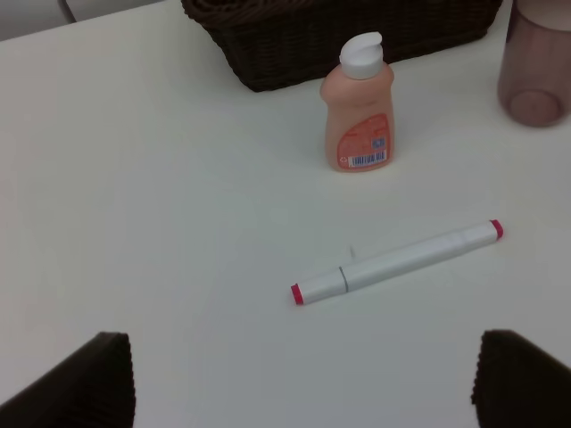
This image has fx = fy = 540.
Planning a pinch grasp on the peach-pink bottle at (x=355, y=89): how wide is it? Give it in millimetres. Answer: about 49 mm
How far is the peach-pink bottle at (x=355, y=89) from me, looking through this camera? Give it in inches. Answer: about 14.8 in
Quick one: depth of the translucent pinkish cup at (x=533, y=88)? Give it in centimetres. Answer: about 41.9 cm
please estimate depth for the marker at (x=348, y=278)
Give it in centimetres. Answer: about 37.9 cm
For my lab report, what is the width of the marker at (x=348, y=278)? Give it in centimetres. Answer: about 1.7 cm
